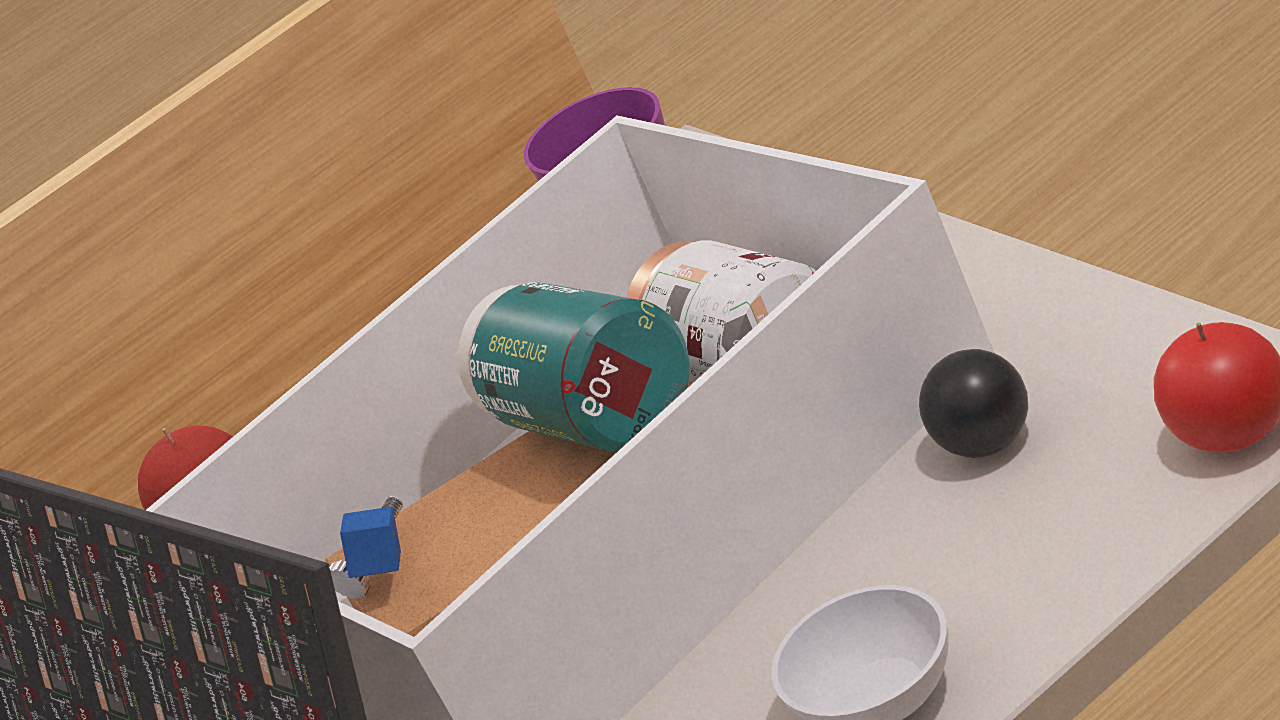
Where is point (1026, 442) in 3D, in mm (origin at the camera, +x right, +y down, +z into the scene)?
(202, 43, 1474)

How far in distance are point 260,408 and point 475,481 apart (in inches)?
16.33

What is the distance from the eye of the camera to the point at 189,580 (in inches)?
51.72

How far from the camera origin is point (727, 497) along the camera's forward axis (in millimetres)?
1438

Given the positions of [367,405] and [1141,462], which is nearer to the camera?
[1141,462]

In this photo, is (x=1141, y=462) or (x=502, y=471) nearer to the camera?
(x=1141, y=462)

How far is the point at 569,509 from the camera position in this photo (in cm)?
137.2

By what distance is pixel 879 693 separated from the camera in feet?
4.44

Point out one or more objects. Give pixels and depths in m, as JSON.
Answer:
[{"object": "cube", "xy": [370, 542], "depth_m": 1.474}, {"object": "ball", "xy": [973, 403], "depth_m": 1.442}]

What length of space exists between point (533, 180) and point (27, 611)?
2.186 feet

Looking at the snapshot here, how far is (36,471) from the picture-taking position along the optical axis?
72.95 inches

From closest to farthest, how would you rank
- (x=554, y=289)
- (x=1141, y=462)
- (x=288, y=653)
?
(x=288, y=653)
(x=1141, y=462)
(x=554, y=289)

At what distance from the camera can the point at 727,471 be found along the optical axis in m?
1.44

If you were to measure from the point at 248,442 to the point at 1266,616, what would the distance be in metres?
1.09

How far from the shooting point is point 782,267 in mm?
1541

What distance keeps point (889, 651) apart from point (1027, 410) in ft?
0.55

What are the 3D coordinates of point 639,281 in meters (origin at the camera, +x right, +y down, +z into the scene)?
(0.000, -0.044, 1.590)

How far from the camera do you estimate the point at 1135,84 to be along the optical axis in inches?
121.74
